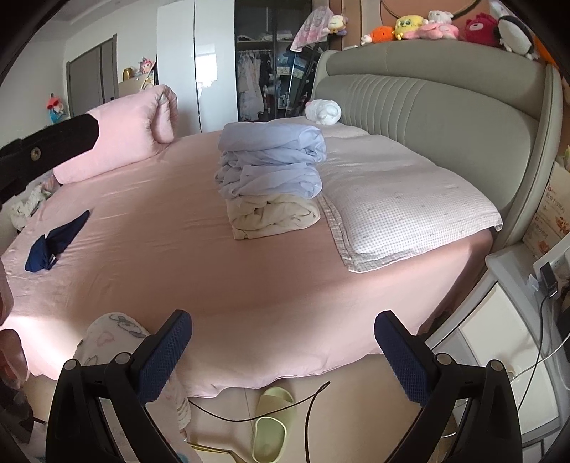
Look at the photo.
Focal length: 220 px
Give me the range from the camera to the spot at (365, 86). 797 mm
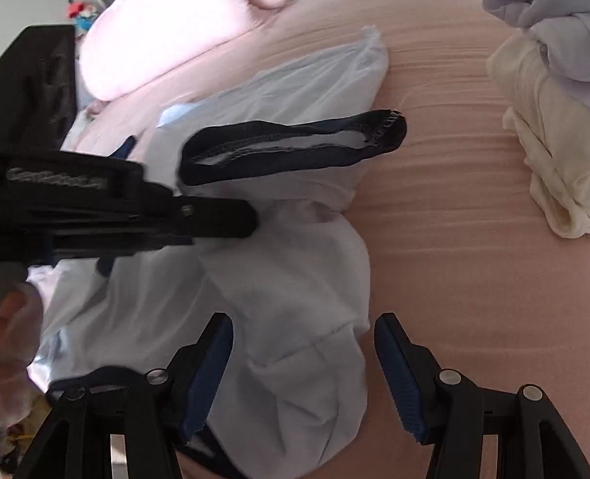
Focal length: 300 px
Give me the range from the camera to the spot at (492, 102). 180 mm
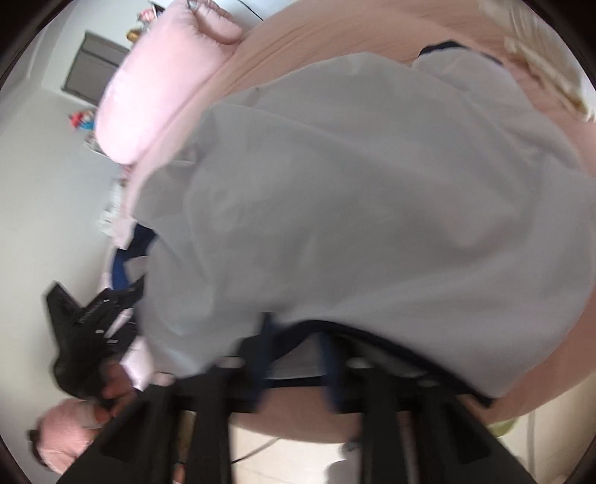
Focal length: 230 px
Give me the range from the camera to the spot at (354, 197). 115 mm
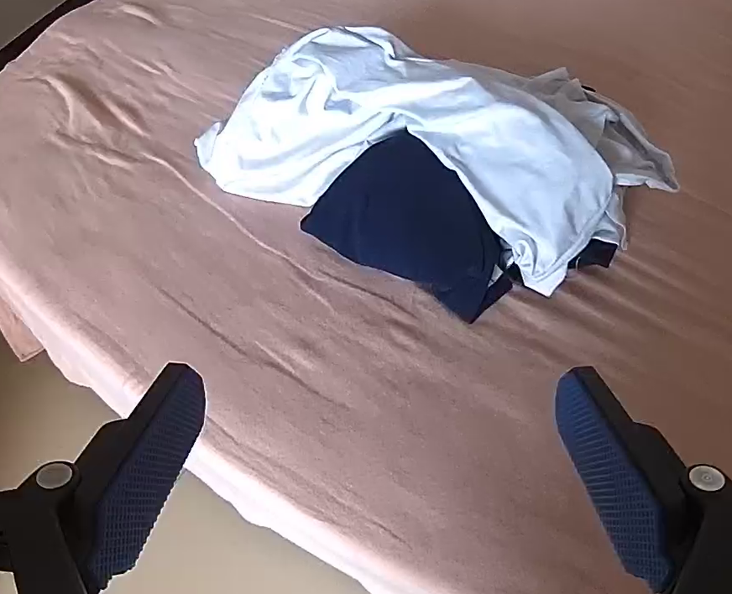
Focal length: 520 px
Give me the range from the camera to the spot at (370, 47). 310 mm
